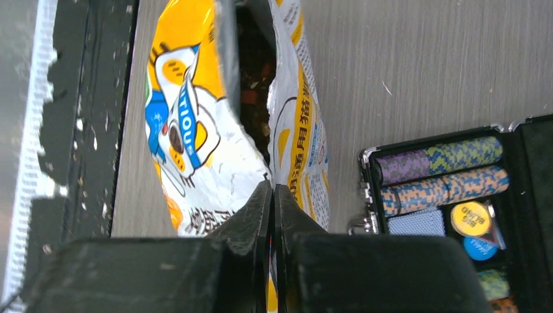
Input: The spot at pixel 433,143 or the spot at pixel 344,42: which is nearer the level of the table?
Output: The spot at pixel 344,42.
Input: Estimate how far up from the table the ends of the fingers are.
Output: 25.9 centimeters.
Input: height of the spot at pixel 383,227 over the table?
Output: 3.8 centimeters.
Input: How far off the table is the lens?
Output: 40.8 centimeters.
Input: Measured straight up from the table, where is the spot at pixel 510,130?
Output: 4.1 centimeters.
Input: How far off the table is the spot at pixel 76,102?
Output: 0.0 centimeters.
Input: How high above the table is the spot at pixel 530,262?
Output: 3.9 centimeters.
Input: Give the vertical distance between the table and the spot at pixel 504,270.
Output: 2.6 centimeters.
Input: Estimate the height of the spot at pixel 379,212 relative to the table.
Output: 3.9 centimeters.
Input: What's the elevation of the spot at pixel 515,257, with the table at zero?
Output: 3.1 centimeters.
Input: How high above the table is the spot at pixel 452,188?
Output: 4.7 centimeters.
